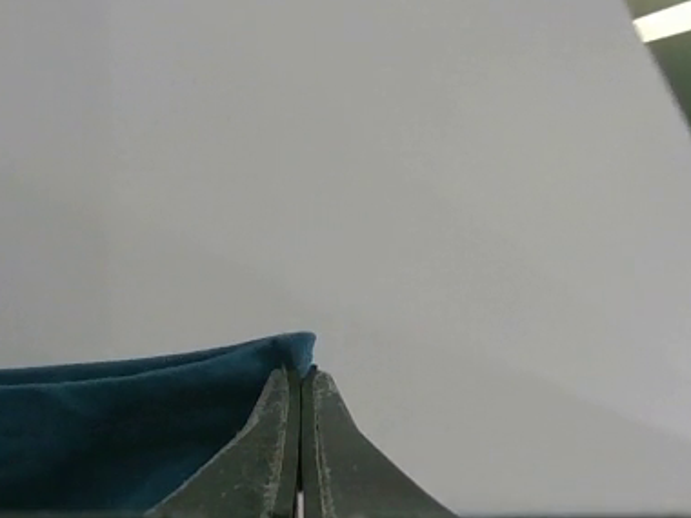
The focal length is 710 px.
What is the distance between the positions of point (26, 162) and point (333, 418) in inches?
18.60

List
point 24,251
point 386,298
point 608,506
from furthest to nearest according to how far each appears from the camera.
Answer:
1. point 608,506
2. point 386,298
3. point 24,251

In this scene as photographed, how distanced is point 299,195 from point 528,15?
8.99 inches

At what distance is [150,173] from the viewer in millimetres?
530

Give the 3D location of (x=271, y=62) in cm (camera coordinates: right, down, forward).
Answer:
(-5.6, -14.7, 53.9)

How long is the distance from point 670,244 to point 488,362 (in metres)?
0.182

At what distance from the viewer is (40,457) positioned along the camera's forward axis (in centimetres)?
17.2

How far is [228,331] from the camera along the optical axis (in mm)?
552

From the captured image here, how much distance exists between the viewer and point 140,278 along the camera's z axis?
53.6 centimetres

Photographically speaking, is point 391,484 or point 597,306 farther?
point 597,306

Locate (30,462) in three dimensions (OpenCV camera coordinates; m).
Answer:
(-0.079, 0.051, 0.172)

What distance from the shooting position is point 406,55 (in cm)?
55.6

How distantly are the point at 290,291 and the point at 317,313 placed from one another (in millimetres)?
28

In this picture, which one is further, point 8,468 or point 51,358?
point 51,358

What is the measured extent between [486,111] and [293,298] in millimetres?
212

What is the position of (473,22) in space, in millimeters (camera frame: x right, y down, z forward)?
(99, -183, 563)

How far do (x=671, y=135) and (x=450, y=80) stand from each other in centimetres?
19.2

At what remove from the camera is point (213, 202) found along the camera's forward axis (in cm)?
54.1

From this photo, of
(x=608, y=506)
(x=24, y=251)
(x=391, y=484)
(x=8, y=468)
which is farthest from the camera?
(x=608, y=506)

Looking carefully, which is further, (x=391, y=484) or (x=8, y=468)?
(x=8, y=468)

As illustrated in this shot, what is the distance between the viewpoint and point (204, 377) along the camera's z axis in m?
0.165

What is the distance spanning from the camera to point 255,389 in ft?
0.540

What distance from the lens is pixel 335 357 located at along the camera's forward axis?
0.568 m
